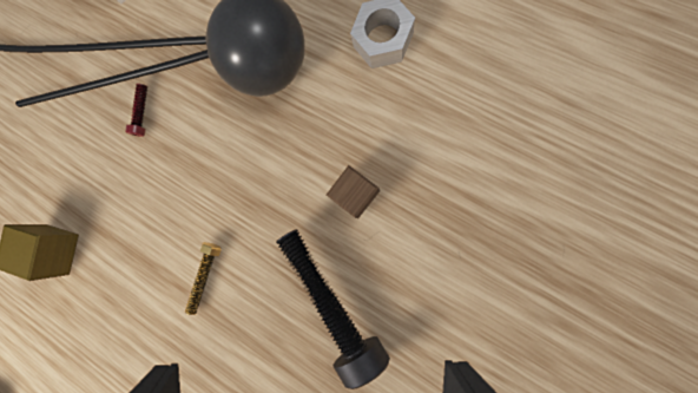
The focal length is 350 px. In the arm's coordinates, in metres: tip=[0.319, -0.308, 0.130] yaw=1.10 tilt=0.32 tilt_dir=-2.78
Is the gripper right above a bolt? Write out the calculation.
Bolt: at (355, 352)
Spot straight below the gripper: (360, 295)
Offset right in the picture ≈ 0.000 m
Offset up in the picture ≈ -0.026 m
Picture right, in the arm's axes = (cos(yaw), sin(yaw)) = (cos(1.10), sin(1.10)) = (0.454, 0.891)
Picture up, in the arm's axes = (-sin(yaw), cos(yaw)) = (-0.891, 0.454)
Move = offset right * picture right + offset up * picture up = 0.000 * (0.454, 0.891) + (-0.026) * (-0.891, 0.454) = (0.023, -0.012) m
Target = tip + move = (0.319, -0.308) + (0.023, -0.012) = (0.342, -0.320) m
Distance to move = sqrt(0.023^2 + (-0.012)^2) = 0.026 m
Lined up (within 0.02 m)? 0.026 >= 0.02, so no
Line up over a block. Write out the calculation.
Block: at (353, 191)
Spot straight below the gripper: (360, 295)
Offset right in the picture ≈ -0.002 m
Offset up in the picture ≈ 0.063 m
Picture right, in the arm's axes = (cos(yaw), sin(yaw)) = (cos(1.10), sin(1.10)) = (0.454, 0.891)
Picture up, in the arm's axes = (-sin(yaw), cos(yaw)) = (-0.891, 0.454)
Move = offset right * picture right + offset up * picture up = -0.002 * (0.454, 0.891) + 0.063 * (-0.891, 0.454) = (-0.057, 0.027) m
Target = tip + move = (0.319, -0.308) + (-0.057, 0.027) = (0.262, -0.281) m
Distance to move = sqrt((-0.057)^2 + 0.027^2) = 0.063 m
Lined up already (within 0.02 m)? 0.063 >= 0.02, so no
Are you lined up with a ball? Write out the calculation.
Ball: at (255, 45)
Spot straight below the gripper: (360, 295)
Offset right in the picture ≈ -0.048 m
Offset up in the picture ≈ 0.136 m
Picture right, in the arm's axes = (cos(yaw), sin(yaw)) = (cos(1.10), sin(1.10)) = (0.454, 0.891)
Picture up, in the arm's axes = (-sin(yaw), cos(yaw)) = (-0.891, 0.454)
Move = offset right * picture right + offset up * picture up = -0.048 * (0.454, 0.891) + 0.136 * (-0.891, 0.454) = (-0.143, 0.019) m
Target = tip + move = (0.319, -0.308) + (-0.143, 0.019) = (0.176, -0.289) m
Distance to move = sqrt((-0.143)^2 + 0.019^2) = 0.144 m
Lined up (within 0.02 m)? 0.144 >= 0.02, so no
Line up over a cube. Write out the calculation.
Cube: at (35, 251)
Spot straight below the gripper: (360, 295)
Offset right in the picture ≈ -0.212 m
Offset up in the picture ≈ 0.026 m
Picture right, in the arm's axes = (cos(yaw), sin(yaw)) = (cos(1.10), sin(1.10)) = (0.454, 0.891)
Picture up, in the arm's axes = (-sin(yaw), cos(yaw)) = (-0.891, 0.454)
Move = offset right * picture right + offset up * picture up = -0.212 * (0.454, 0.891) + 0.026 * (-0.891, 0.454) = (-0.119, -0.177) m
Target = tip + move = (0.319, -0.308) + (-0.119, -0.177) = (0.200, -0.485) m
Distance to move = sqrt((-0.119)^2 + (-0.177)^2) = 0.213 m
Lined up already (within 0.02 m)? 0.213 >= 0.02, so no
